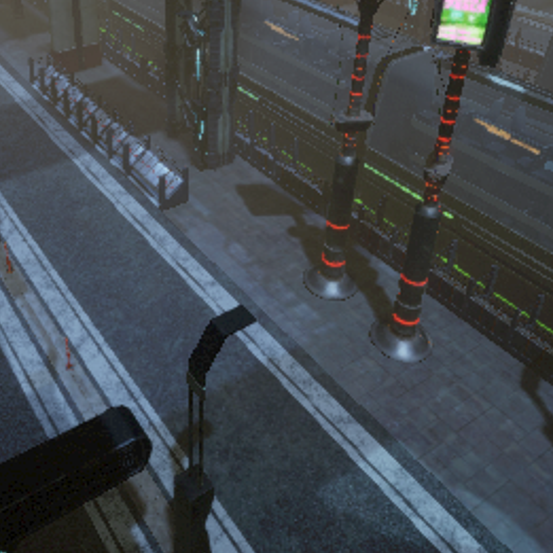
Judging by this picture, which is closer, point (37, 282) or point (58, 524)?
point (58, 524)

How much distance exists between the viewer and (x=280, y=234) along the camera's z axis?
2051 cm

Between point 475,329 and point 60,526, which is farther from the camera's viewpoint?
point 475,329

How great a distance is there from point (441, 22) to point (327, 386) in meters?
8.56

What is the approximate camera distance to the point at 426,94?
63.1 feet

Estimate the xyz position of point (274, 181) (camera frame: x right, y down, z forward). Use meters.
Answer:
(-0.13, -3.24, 22.52)

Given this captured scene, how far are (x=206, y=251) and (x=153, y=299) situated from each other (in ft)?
7.99

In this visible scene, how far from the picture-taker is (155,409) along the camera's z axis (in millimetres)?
15545

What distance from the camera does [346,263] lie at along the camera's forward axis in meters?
19.8

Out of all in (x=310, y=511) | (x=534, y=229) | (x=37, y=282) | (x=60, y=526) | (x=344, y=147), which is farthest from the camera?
(x=534, y=229)

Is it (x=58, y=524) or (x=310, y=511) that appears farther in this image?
(x=310, y=511)

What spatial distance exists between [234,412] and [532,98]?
10241 mm

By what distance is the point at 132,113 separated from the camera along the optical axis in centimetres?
2541

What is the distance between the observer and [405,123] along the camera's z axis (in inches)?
832

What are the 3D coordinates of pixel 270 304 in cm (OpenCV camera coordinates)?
(-27, 56, 1831)

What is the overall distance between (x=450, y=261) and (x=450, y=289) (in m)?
1.06

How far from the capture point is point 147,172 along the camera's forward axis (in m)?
21.6

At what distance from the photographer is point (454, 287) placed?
18.4 metres

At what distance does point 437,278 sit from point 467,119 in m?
4.20

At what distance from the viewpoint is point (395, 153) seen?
853 inches

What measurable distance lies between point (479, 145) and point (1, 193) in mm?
14424

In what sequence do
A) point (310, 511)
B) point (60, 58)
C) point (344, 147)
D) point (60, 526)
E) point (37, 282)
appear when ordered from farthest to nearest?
point (60, 58), point (37, 282), point (344, 147), point (310, 511), point (60, 526)

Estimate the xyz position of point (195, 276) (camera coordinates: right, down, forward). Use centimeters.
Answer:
(-226, -10, 1882)
